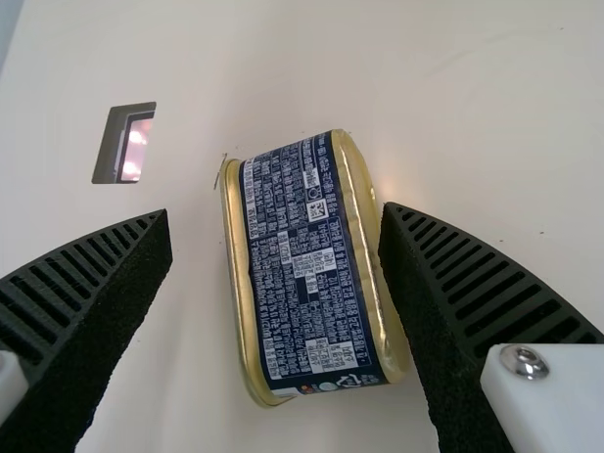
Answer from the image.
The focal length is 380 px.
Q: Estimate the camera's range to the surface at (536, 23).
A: 183 mm.
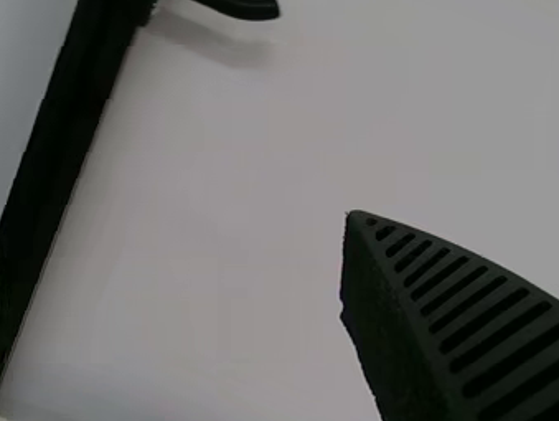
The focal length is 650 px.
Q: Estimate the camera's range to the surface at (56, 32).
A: 490 mm.
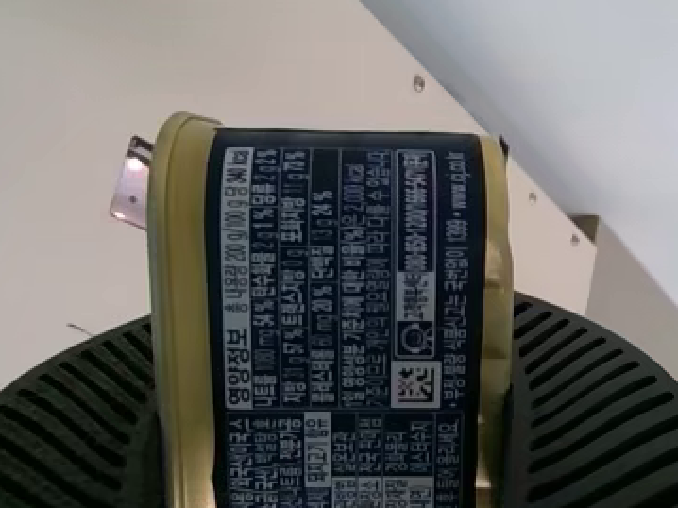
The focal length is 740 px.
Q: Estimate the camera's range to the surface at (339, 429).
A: 101 mm.
